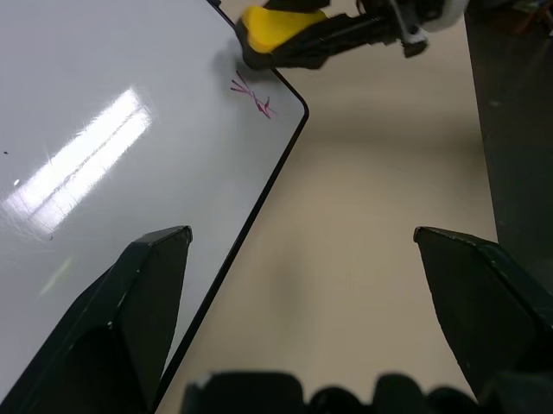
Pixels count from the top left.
How far is the drawings at pixel (x=256, y=97) from me, looking through this camera (cm)?
Approximately 22.5 centimetres.
State how much farther from the camera the spot at pixel (x=241, y=63) is than the spot at pixel (x=468, y=244). Report lengths in cm.
Approximately 14.5 centimetres.
Looking at this photo, what's the depth of the spot at pixel (x=246, y=88) (cm)?
Approximately 22.1 centimetres.
Which would the camera see as farther away: the spot at pixel (x=489, y=311) or the spot at pixel (x=276, y=43)?
The spot at pixel (x=276, y=43).
